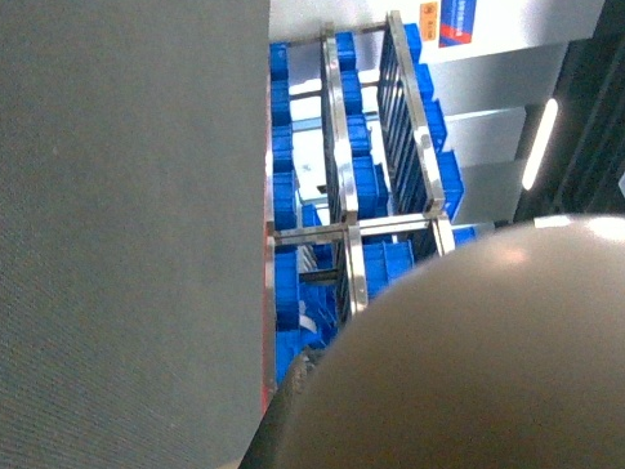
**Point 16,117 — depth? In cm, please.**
22.4 centimeters

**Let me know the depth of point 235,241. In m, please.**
0.603 meters

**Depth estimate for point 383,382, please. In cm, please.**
6.8 centimeters

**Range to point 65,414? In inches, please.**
9.2 inches

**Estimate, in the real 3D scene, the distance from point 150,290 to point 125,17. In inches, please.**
7.7 inches

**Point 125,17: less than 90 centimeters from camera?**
Yes

